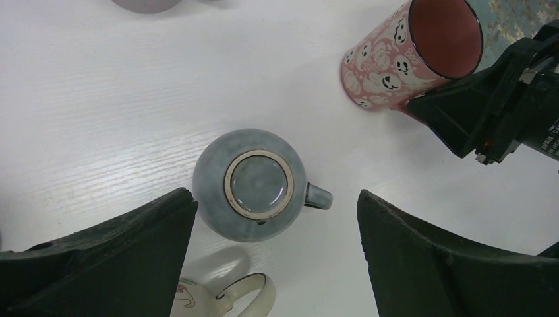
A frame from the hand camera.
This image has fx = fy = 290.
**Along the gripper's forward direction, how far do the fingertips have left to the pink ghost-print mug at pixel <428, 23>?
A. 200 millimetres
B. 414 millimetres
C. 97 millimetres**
A

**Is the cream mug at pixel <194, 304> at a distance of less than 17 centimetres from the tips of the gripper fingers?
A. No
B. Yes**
B

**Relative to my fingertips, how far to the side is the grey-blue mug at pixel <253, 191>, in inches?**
0.7 inches to the left

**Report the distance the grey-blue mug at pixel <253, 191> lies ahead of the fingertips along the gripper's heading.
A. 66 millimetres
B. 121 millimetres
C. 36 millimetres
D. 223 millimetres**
C

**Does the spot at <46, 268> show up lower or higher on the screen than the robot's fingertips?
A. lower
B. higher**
A

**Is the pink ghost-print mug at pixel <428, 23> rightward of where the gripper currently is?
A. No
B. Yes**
B

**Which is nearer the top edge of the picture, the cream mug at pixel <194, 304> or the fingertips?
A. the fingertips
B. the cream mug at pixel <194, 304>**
A

